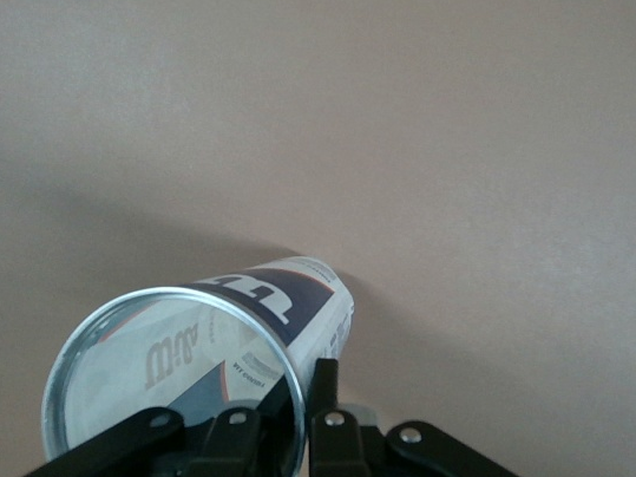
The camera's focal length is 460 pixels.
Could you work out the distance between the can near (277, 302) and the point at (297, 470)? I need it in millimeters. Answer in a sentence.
The can near (277, 302) and the point at (297, 470) are 51 mm apart.

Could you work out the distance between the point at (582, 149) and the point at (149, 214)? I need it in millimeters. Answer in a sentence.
The point at (582, 149) and the point at (149, 214) are 338 mm apart.

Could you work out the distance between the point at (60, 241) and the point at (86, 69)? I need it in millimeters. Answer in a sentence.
The point at (60, 241) and the point at (86, 69) are 134 mm apart.

